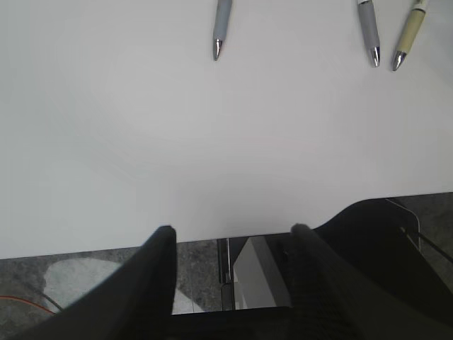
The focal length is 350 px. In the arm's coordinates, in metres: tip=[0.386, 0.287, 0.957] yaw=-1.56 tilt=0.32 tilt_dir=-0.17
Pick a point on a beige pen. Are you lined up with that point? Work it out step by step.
Beige pen: at (417, 14)
Spot straight below the gripper: (218, 181)
Error right in the picture ≈ 0.172 m
Error up in the picture ≈ 0.148 m
Picture right, in the arm's axes = (cos(yaw), sin(yaw)) = (cos(-1.56), sin(-1.56)) = (0.011, -1.000)
Picture up, in the arm's axes = (-sin(yaw), cos(yaw)) = (1.000, 0.011)
Move = error right · picture right + error up · picture up = 0.172 · (0.011, -1.000) + 0.148 · (1.000, 0.011) = (0.150, -0.170) m
Target = tip + move = (0.386, 0.287) + (0.150, -0.170) = (0.536, 0.117) m
Distance to move = √(0.150² + (-0.170)²) = 0.227 m
Lined up (within 0.02 m)? 0.227 ≥ 0.02, so no
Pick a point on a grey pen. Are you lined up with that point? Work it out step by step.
Grey pen: at (217, 38)
Spot straight below the gripper: (218, 181)
Error right in the picture ≈ -0.002 m
Error up in the picture ≈ 0.123 m
Picture right, in the arm's axes = (cos(yaw), sin(yaw)) = (cos(-1.56), sin(-1.56)) = (0.011, -1.000)
Picture up, in the arm's axes = (-sin(yaw), cos(yaw)) = (1.000, 0.011)
Move = error right · picture right + error up · picture up = -0.002 · (0.011, -1.000) + 0.123 · (1.000, 0.011) = (0.123, 0.003) m
Target = tip + move = (0.386, 0.287) + (0.123, 0.003) = (0.509, 0.290) m
Distance to move = √(0.123² + 0.003²) = 0.123 m
Lined up (within 0.02 m)? 0.123 ≥ 0.02, so no
